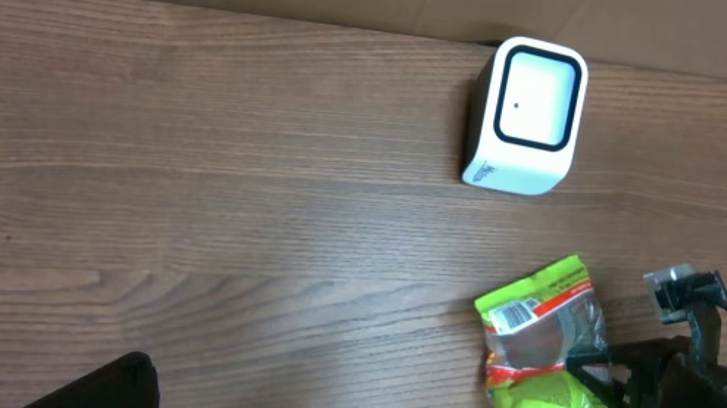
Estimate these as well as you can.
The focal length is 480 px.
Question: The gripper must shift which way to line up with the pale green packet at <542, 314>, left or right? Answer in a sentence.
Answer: Relative to the end effector, the pale green packet at <542, 314> falls on the right.

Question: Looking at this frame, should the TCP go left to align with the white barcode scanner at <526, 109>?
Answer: No.

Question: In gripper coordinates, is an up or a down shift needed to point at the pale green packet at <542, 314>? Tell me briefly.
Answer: You'd move down.

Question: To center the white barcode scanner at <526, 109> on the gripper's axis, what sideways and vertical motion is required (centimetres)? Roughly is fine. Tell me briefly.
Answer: Move the gripper 11 cm right and 3 cm down.

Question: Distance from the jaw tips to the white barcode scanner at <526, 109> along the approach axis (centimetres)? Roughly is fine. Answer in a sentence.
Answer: Along where the gripper points, the separation between its tips and the white barcode scanner at <526, 109> is 34 cm.

